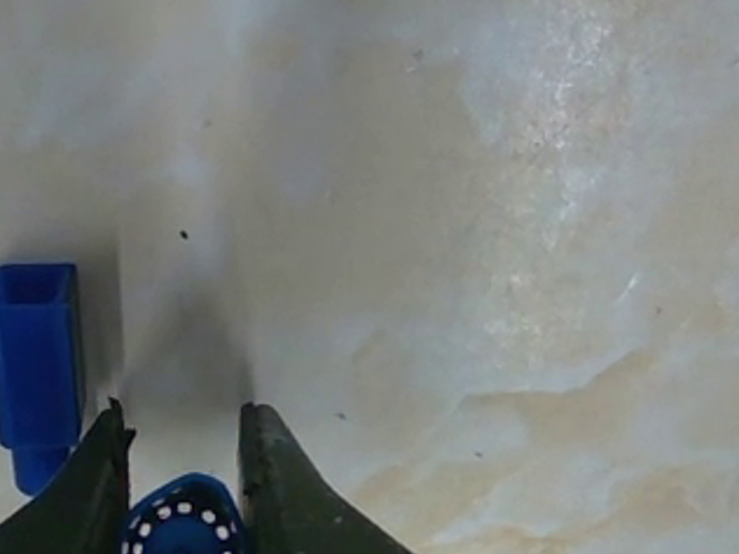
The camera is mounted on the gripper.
1. Could you estimate how far the surface at x=314, y=8 is from the camera?
About 0.128 m
2. How far from the surface at x=373, y=225 is the surface at x=73, y=464?
About 0.054 m
3. Please report the distance between the lens and the surface at x=459, y=319.
About 0.152 m
4. If I'm looking through this camera, how far away is the surface at x=373, y=225?
About 0.143 m
5. Which of the surface at x=73, y=464 and the surface at x=87, y=218 is the camera farther from?
The surface at x=87, y=218
